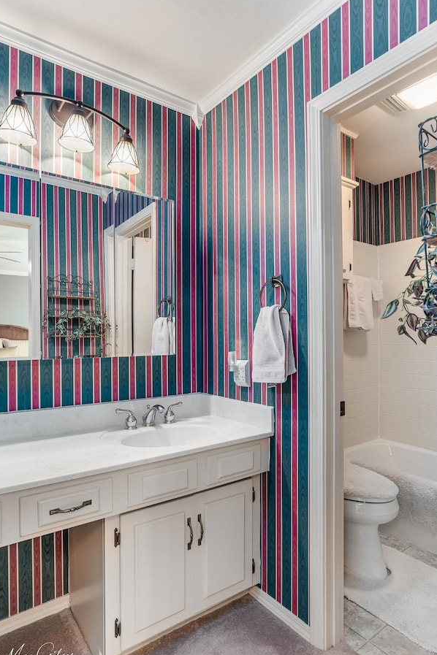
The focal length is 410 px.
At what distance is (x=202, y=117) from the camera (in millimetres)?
2383

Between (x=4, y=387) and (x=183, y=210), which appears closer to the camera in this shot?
(x=4, y=387)

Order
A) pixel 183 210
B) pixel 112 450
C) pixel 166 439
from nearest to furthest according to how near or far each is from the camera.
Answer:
pixel 112 450 → pixel 166 439 → pixel 183 210

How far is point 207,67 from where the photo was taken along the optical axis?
2071mm

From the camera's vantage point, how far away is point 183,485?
1640 millimetres

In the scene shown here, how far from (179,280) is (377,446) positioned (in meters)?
2.10

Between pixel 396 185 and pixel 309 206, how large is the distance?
79.1 inches

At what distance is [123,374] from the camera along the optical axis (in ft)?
6.89

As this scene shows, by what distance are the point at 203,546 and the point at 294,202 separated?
1.54m

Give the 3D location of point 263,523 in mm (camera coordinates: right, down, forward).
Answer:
(216, 942, 1946)

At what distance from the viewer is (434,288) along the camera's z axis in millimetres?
1253

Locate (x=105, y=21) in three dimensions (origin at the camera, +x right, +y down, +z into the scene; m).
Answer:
(-0.49, -1.31, 1.77)

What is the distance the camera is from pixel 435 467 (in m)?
2.94

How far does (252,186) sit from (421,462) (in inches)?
93.8

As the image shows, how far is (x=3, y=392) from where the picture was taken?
1762mm

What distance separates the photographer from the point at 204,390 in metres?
2.37

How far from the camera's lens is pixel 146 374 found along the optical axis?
2.18 meters

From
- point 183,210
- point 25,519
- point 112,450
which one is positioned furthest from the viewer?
point 183,210

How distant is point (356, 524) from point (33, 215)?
89.5 inches

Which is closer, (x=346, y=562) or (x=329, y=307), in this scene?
(x=329, y=307)

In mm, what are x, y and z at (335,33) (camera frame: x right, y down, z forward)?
(466, -1168, 1649)

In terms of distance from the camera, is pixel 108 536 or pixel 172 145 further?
pixel 172 145

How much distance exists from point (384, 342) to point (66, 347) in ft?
8.34
